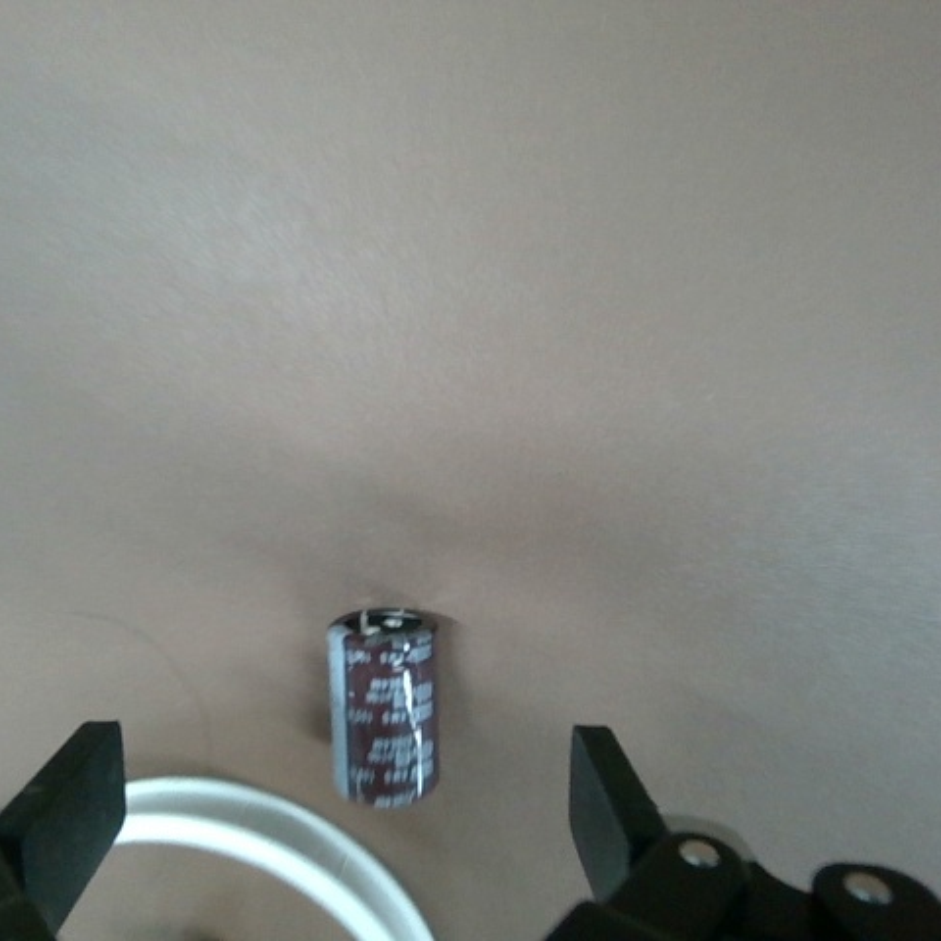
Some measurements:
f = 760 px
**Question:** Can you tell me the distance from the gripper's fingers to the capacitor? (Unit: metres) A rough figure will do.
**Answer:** ~0.03 metres

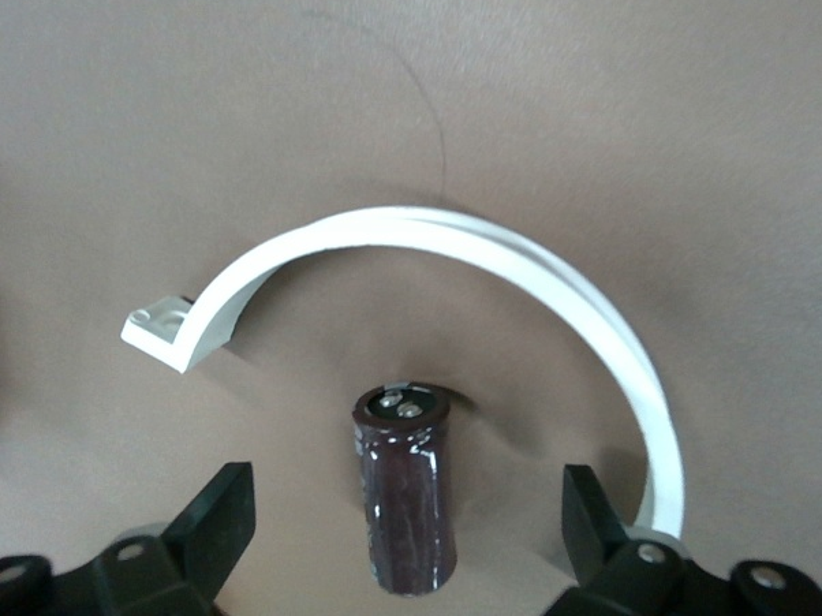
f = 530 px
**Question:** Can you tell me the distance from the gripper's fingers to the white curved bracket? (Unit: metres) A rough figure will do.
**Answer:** ~0.08 metres

